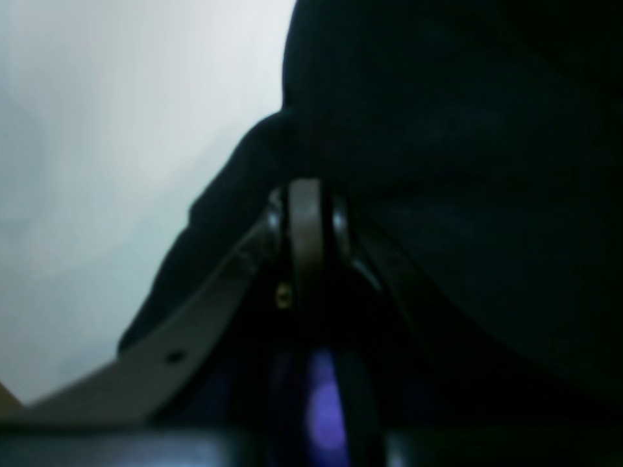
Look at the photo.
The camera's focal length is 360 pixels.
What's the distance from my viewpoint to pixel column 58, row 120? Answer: 170 mm.
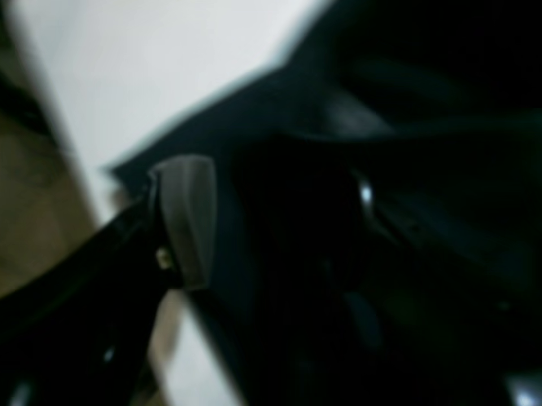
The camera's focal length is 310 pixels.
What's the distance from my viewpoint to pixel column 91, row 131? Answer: 181 mm.
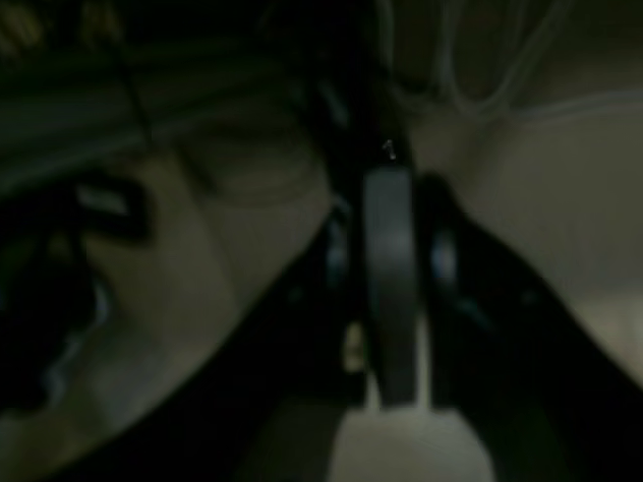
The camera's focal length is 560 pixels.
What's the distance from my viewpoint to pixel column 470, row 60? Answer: 702 mm.
